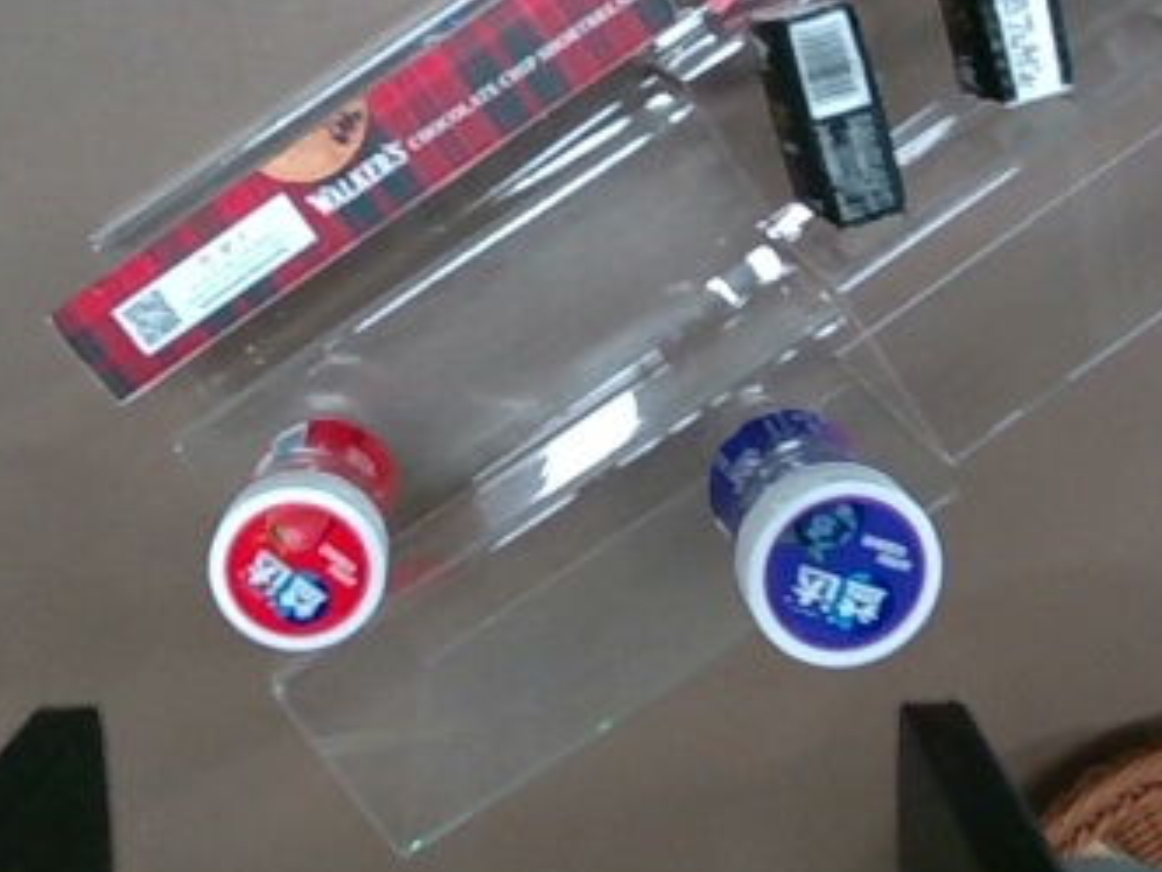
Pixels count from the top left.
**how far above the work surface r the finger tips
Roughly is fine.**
The drop is 17 inches.

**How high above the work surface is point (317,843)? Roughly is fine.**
It's 0 inches up.

